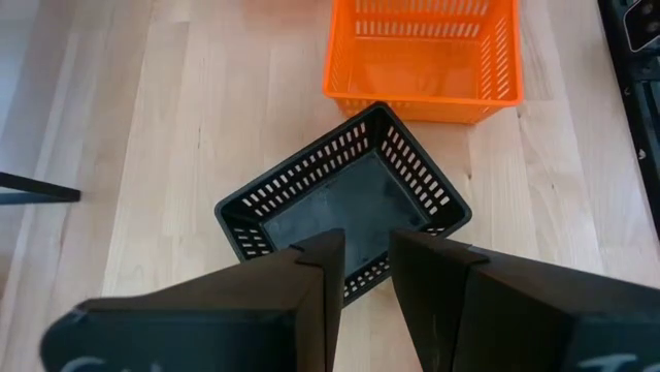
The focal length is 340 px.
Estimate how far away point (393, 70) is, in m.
0.334
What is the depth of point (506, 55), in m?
0.278
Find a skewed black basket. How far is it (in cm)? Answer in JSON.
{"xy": [361, 184], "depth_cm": 30.0}
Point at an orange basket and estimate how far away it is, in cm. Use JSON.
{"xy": [425, 53], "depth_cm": 33.7}
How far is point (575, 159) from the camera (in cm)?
29.7
